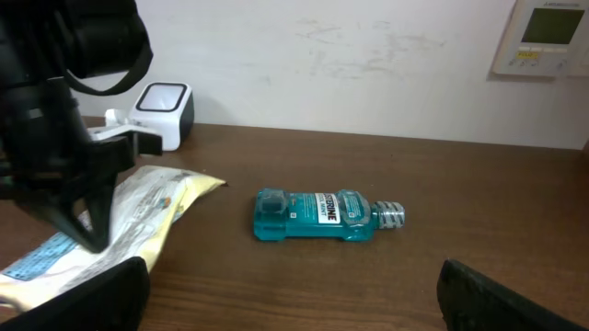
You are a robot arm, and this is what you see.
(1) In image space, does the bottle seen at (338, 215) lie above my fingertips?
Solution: Yes
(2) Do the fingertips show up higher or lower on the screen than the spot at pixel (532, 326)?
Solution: Higher
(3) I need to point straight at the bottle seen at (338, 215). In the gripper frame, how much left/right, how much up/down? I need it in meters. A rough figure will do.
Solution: 0.05 m to the right, then 0.12 m down
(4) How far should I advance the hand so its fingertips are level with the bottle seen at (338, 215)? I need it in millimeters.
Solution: Around 208 mm
